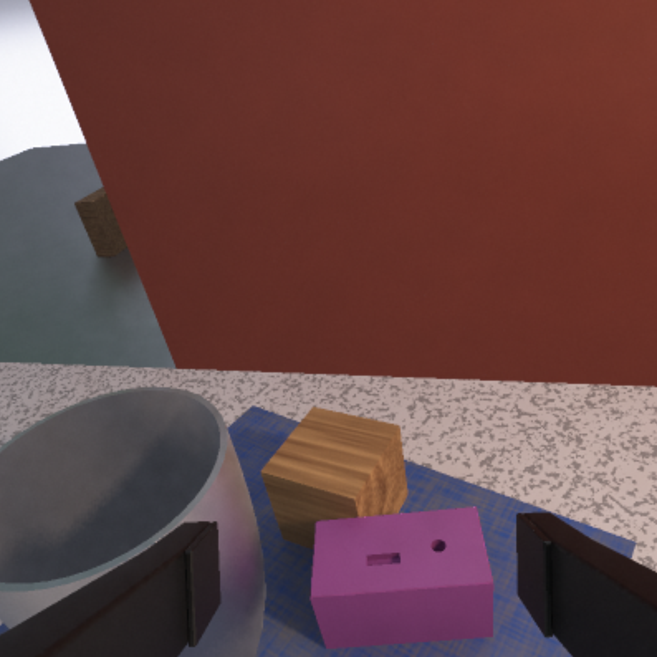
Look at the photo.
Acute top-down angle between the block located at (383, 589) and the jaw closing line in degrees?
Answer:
1
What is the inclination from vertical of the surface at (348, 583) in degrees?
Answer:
90
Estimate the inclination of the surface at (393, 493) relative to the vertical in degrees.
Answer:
0
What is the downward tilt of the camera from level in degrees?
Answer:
30
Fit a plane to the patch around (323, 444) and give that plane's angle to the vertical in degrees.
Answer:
90
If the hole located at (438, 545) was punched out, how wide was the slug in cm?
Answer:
0.6
